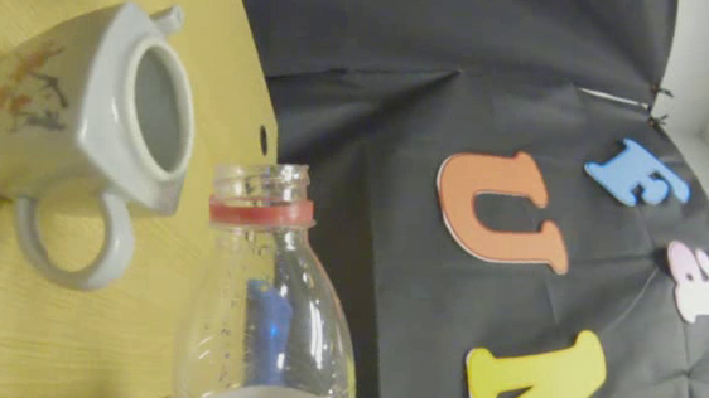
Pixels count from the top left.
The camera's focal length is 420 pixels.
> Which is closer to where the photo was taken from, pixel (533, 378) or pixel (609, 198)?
Pixel (533, 378).
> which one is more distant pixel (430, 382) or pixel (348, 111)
Pixel (348, 111).
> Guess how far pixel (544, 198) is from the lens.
36.7 inches.
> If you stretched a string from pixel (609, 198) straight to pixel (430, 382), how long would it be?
31.3 inches.
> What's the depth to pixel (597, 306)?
29.5 inches.
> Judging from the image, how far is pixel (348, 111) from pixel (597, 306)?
31.2 inches.
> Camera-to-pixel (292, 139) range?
36.6 inches.
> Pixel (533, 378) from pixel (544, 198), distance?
19.4 inches.
